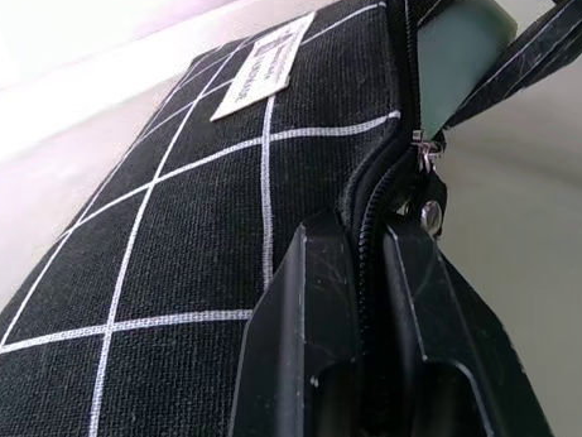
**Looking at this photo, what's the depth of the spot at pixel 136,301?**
Approximately 10.9 cm

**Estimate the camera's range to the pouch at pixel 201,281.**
Approximately 10.6 cm

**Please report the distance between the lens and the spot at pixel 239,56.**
Approximately 18.2 cm

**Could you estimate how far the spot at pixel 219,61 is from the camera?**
Approximately 19.5 cm

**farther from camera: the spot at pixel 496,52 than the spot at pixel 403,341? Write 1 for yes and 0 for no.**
1

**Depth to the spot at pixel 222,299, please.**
Approximately 10.1 cm

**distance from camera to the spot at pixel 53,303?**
Approximately 12.3 cm

